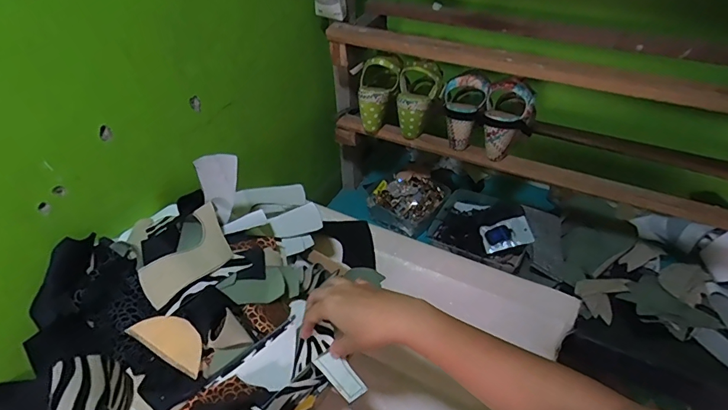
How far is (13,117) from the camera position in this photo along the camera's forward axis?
0.47 m

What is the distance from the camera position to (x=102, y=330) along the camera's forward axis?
51.4 centimetres

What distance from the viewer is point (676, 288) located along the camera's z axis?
0.87m

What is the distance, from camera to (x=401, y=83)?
0.89m

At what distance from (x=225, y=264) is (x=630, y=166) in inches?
32.05

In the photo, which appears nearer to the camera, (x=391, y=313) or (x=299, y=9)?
(x=391, y=313)

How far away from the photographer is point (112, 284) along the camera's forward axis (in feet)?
1.75

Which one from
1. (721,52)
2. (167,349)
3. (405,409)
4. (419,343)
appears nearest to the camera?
(419,343)

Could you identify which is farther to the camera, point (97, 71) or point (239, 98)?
point (239, 98)

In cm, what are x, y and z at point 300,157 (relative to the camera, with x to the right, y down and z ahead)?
(-14.6, -10.8, 100.6)

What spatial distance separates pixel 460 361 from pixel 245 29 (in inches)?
25.21

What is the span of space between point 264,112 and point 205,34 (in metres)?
0.21

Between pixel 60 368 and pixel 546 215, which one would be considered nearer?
pixel 60 368

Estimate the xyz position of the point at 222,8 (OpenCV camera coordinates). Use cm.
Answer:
(-22.4, -31.1, 69.8)

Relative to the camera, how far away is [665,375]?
757 mm

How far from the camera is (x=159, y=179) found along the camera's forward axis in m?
0.66

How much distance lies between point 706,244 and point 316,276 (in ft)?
2.72

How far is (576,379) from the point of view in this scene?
1.256 feet

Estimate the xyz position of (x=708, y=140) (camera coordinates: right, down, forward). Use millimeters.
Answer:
(738, -137, 942)

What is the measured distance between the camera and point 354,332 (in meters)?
0.43

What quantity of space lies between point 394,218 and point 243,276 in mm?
510

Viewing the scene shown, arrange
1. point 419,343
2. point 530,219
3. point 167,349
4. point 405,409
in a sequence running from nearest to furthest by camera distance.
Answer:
point 419,343, point 167,349, point 405,409, point 530,219

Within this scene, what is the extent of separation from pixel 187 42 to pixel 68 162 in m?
0.24
